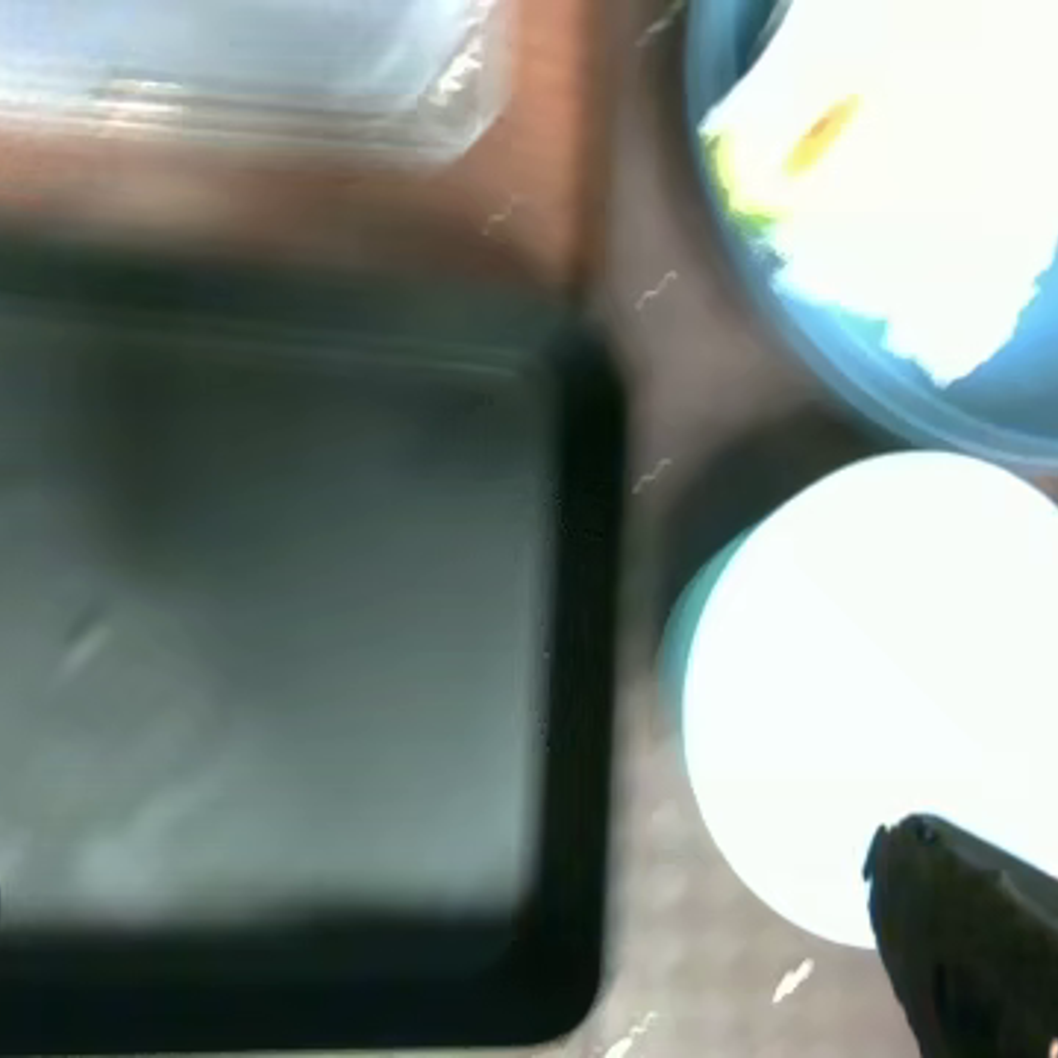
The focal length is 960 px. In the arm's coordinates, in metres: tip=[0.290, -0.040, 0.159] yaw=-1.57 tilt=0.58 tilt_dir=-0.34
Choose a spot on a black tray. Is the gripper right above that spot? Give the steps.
Black tray: pixel (74, 545)
Spot straight below the gripper: (289, 705)
Error right in the image ≈ -0.056 m
Error up in the image ≈ 0.042 m
Image right, in the arm's axes = (cos(yaw), sin(yaw)) = (cos(-1.57), sin(-1.57)) = (0.001, -1.000)
Image up, in the arm's axes = (-sin(yaw), cos(yaw)) = (1.000, 0.001)
Move = error right × image right + error up × image up = -0.056 × (0.001, -1.000) + 0.042 × (1.000, 0.001) = (0.042, 0.056) m
Goal = tip + move = (0.290, -0.040) + (0.042, 0.056) = (0.332, 0.016) m
Length of the move = √(0.042² + 0.056²) = 0.070 m
Lined up (within 0.02 m)? 0.070 ≥ 0.02, so no
